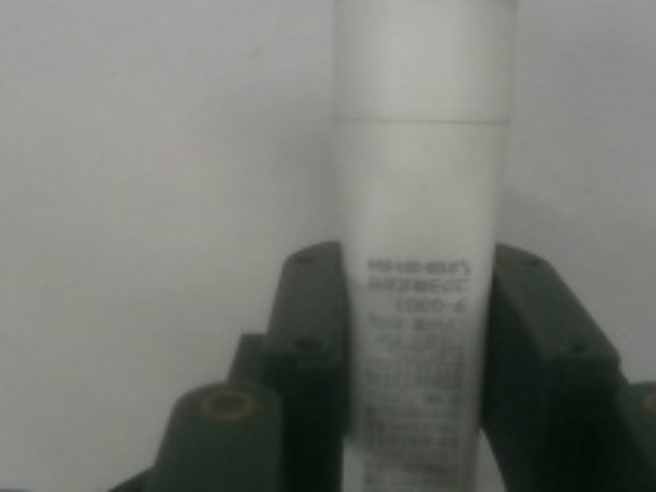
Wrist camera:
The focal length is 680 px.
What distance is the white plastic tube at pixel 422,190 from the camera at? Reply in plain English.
Approximately 8.1 cm.
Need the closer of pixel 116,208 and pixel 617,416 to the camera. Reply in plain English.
It looks like pixel 617,416 is nearer.
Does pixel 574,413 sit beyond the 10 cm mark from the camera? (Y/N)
N
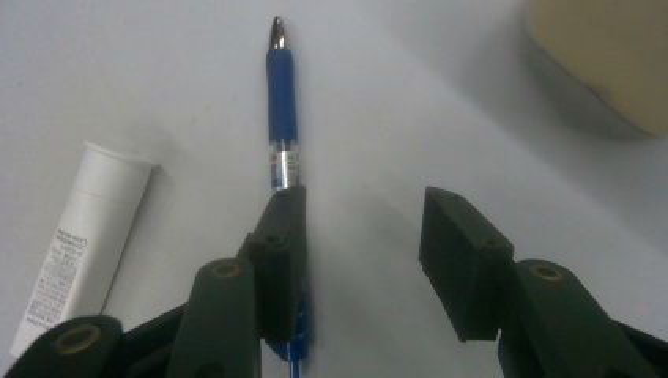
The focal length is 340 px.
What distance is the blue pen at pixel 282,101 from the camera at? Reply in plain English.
Approximately 13.9 cm.
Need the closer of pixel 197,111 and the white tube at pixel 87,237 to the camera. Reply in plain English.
It looks like the white tube at pixel 87,237 is nearer.
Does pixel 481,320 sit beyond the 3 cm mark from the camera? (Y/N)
Y
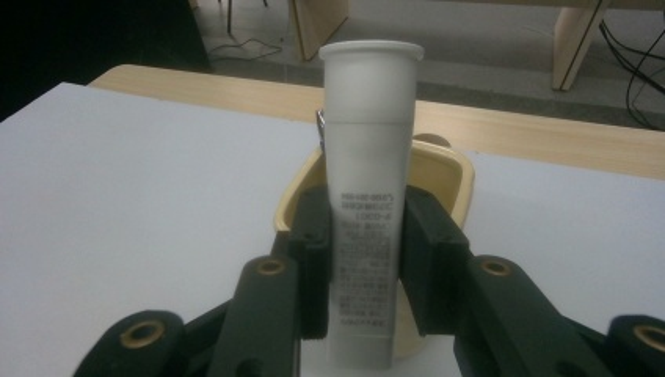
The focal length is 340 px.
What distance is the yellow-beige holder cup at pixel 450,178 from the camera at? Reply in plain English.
Approximately 18.2 cm.
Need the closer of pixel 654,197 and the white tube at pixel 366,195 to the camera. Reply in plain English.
It looks like the white tube at pixel 366,195 is nearer.
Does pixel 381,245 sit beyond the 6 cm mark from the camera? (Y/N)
Y
